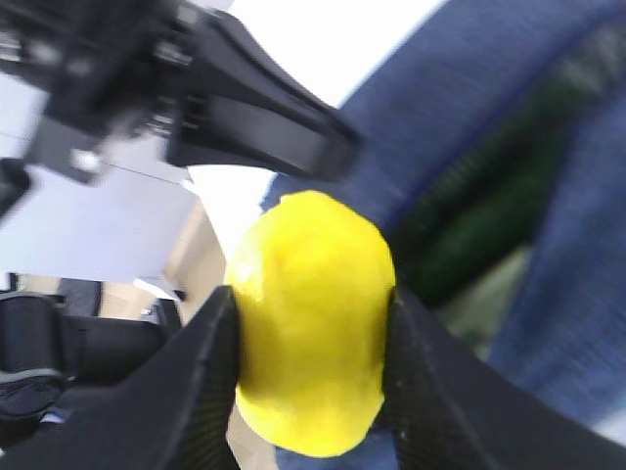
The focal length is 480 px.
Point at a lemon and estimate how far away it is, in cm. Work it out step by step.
Pixel: (311, 278)
Edges: (293, 449), (318, 193)
Span in the image = √((318 - 293)² + (449 - 193)²) = 257 px
Physical span ≈ 6.0 cm
Distance = focal length × physical span / span in the image = 480 × 6.0 / 257 = 11.2 cm
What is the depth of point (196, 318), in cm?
9.8
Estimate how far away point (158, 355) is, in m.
0.085
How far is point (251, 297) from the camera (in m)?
0.108
